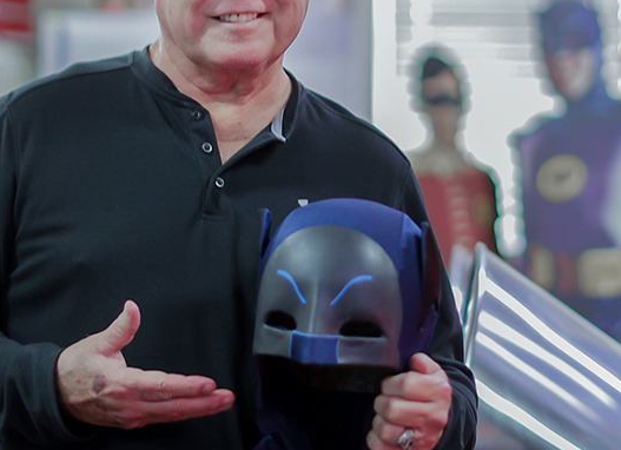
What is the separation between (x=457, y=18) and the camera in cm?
378

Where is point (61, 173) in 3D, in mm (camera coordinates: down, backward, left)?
(-56, -1108, 259)

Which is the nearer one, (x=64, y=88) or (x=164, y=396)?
(x=164, y=396)

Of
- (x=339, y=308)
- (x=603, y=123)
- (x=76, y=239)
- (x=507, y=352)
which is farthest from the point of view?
(x=603, y=123)

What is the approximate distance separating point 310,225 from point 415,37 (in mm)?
2980

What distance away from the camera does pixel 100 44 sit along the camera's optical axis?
3213 mm

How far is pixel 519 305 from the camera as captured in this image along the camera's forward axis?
1513 millimetres

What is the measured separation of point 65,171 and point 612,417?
33.5 inches

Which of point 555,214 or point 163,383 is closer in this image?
point 163,383

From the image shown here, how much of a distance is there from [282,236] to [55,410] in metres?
0.27

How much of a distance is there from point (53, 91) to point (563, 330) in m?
0.82

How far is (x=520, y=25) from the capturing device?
147 inches

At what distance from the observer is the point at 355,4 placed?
3635mm

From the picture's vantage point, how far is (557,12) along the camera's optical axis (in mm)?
3174

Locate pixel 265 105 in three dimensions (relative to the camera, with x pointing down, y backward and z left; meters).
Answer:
(-0.14, -1.15, 0.05)

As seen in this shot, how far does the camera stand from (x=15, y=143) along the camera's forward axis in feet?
3.70

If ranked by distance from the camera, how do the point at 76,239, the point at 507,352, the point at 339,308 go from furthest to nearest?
the point at 507,352
the point at 76,239
the point at 339,308

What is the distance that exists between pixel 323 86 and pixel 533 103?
3.15 feet

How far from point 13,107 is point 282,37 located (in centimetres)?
30

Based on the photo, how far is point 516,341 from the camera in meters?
1.47

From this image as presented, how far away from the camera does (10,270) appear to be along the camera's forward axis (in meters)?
1.14

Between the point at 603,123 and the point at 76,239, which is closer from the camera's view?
the point at 76,239

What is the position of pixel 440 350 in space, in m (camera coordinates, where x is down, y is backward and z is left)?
(0.14, -1.13, -0.15)
